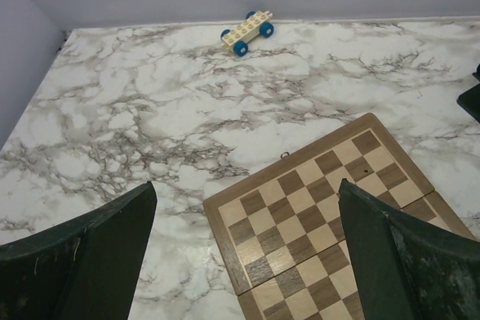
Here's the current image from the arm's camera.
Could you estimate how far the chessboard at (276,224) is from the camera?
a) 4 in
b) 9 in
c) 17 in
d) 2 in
c
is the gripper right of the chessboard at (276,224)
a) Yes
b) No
b
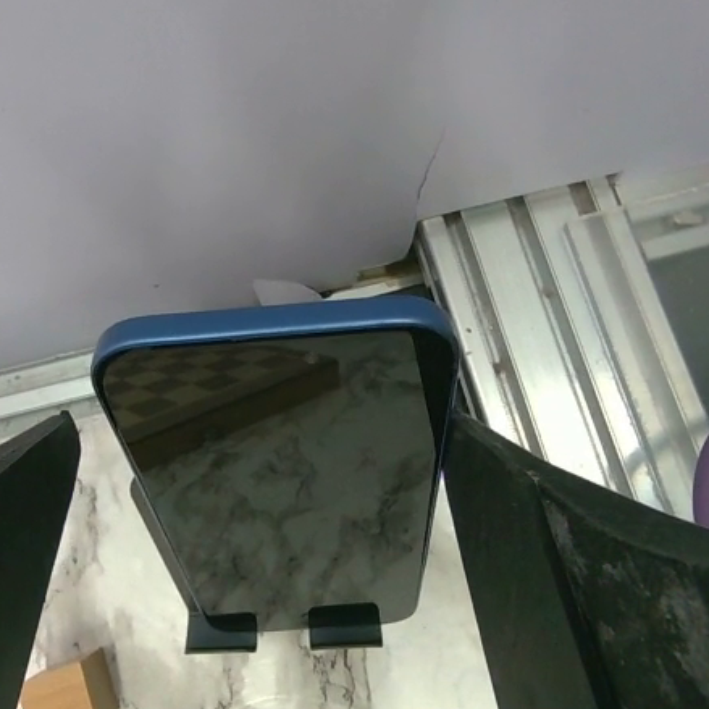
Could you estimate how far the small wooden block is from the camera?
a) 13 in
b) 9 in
b
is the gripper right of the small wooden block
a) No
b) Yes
b
